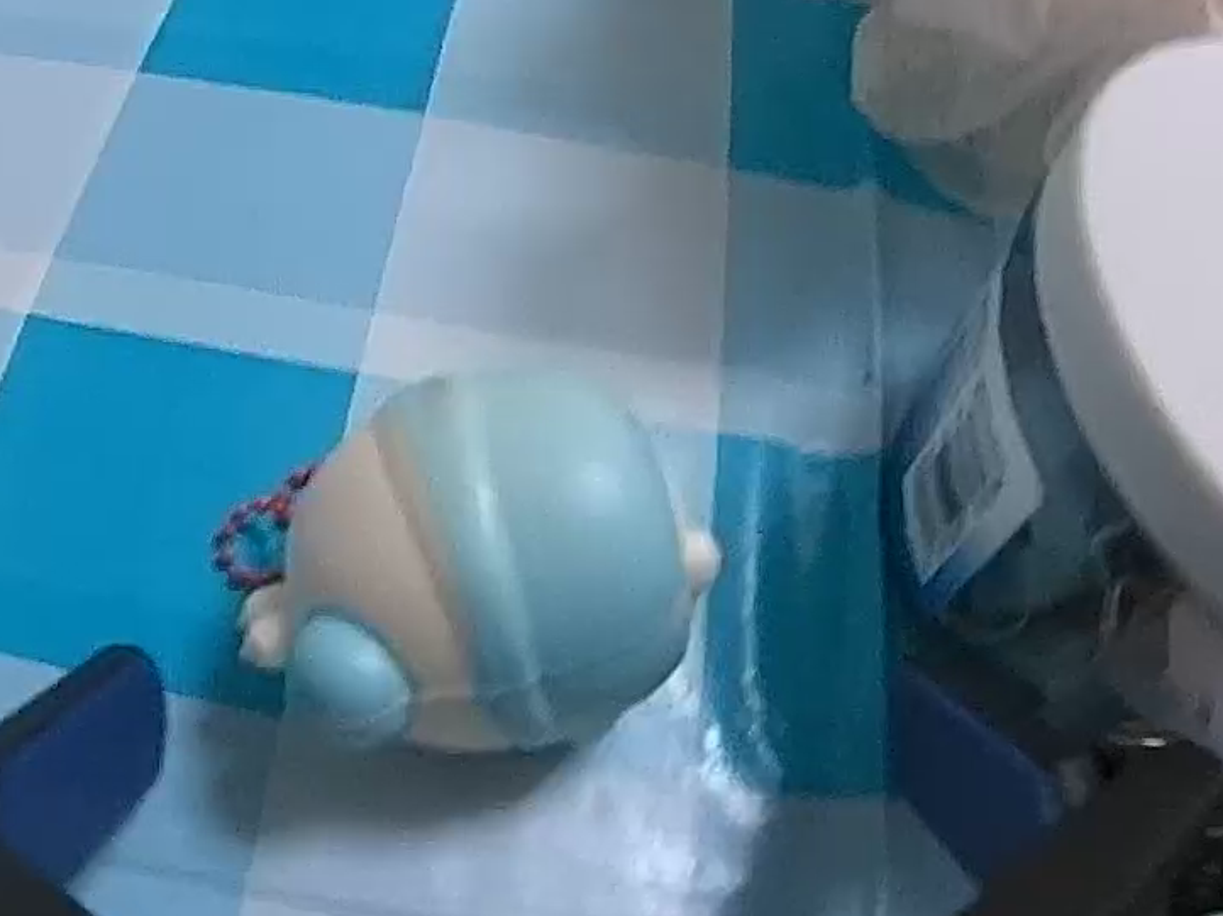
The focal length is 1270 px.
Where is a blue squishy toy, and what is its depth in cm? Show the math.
Location: (493, 576)
Edge pixels: (314, 706), (649, 444)
Apparent size = √((649 − 314)² + (706 − 444)²) = 425 px
Physical size ≈ 4.7 cm
Distance = focal length × physical size / apparent size = 1270 × 4.7 / 425 = 14.0 cm
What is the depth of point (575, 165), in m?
0.22
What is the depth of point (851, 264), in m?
0.21
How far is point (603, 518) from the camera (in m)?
0.13
